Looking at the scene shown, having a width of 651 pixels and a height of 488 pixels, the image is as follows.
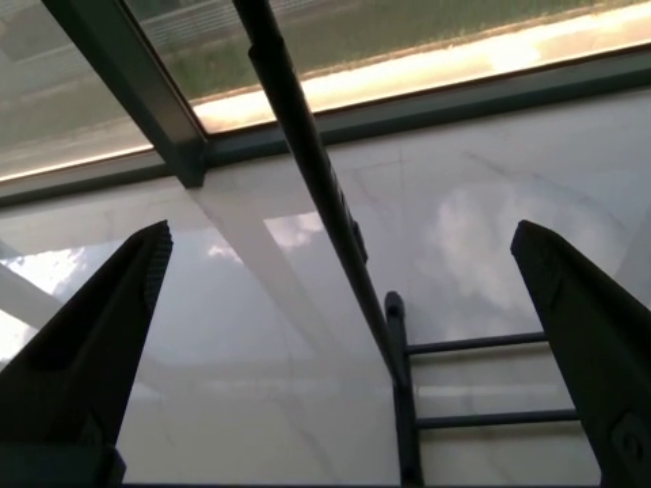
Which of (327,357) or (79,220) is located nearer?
(327,357)

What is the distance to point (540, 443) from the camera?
18.81 inches

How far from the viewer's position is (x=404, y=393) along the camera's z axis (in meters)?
0.534

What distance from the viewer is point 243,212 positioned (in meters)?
0.815

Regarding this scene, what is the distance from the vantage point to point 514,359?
53.6 cm

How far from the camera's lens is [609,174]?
65.0cm

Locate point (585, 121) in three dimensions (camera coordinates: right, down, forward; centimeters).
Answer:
(40.9, -19.4, 71.7)

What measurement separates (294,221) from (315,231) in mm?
47

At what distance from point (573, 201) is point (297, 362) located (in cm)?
44.9

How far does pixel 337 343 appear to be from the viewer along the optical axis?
24.05 inches

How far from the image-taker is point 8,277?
0.941m

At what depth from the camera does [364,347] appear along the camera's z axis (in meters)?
0.597

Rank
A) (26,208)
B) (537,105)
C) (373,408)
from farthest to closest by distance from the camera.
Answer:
(26,208), (537,105), (373,408)

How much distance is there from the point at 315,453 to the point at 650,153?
621 mm

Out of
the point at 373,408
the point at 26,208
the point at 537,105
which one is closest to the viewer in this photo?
the point at 373,408

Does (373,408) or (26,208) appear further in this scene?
(26,208)

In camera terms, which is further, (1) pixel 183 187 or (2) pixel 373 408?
(1) pixel 183 187

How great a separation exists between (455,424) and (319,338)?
208mm

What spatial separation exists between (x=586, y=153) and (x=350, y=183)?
36.3cm

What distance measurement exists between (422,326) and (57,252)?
770mm

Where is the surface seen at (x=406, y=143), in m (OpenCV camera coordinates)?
(0.142, -0.179, 0.796)

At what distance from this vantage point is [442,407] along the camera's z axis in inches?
20.70

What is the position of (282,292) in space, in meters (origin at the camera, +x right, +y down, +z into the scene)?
(-0.068, 0.075, 0.688)
